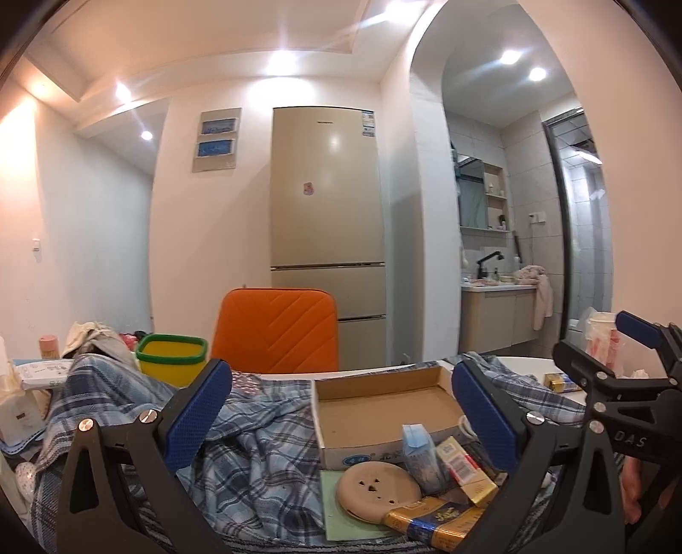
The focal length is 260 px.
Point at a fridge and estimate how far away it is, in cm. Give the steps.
Pixel: (325, 189)
Edges: (271, 239), (383, 237)
Span in pixels = sqrt((383 - 271)^2 + (239 - 237)^2) = 112 px
Real span ≈ 50.9 cm
Distance from the camera = focal length * real span / span in pixels = 260 * 50.9 / 112 = 118.2 cm
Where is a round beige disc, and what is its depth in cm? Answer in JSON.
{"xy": [370, 489], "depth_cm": 19.4}
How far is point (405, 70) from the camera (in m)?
1.219
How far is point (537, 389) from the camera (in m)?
0.302
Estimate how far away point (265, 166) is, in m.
1.560
